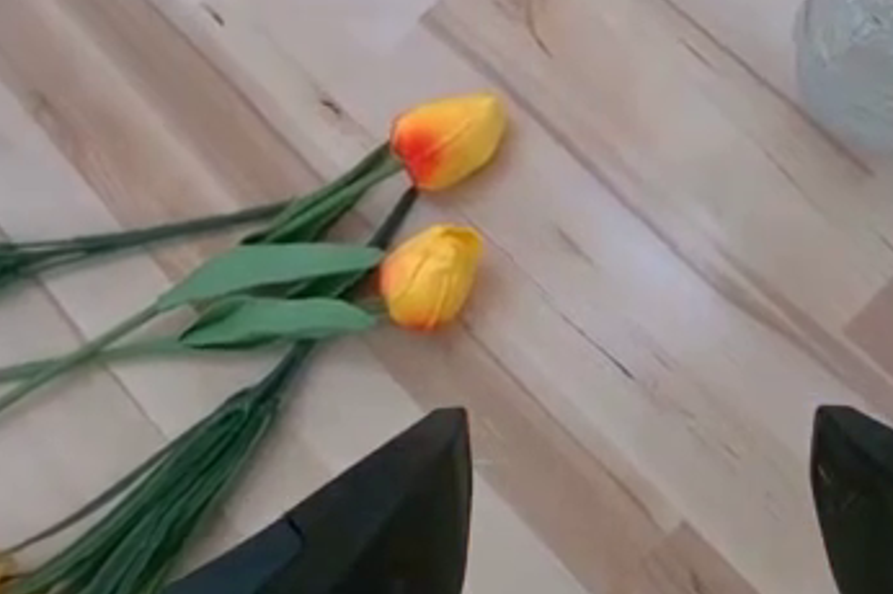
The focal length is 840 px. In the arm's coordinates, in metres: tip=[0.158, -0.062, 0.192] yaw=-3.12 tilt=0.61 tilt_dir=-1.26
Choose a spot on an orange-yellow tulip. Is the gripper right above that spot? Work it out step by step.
Orange-yellow tulip: at (427, 275)
Going straight down, the gripper lands at: (705, 471)
Offset right in the picture ≈ -0.094 m
Offset up in the picture ≈ 0.069 m
Picture right, in the arm's axes = (cos(yaw), sin(yaw)) = (cos(-3.12), sin(-3.12)) = (-1.000, -0.022)
Picture up, in the arm's axes = (-sin(yaw), cos(yaw)) = (0.022, -1.000)
Move = offset right × picture right + offset up × picture up = -0.094 × (-1.000, -0.022) + 0.069 × (0.022, -1.000) = (0.096, -0.067) m
New position = tip + move = (0.158, -0.062) + (0.096, -0.067) = (0.254, -0.129) m
Length of the move = √(0.096² + (-0.067)²) = 0.117 m
Lined up (within 0.02 m)? 0.117 ≥ 0.02, so no
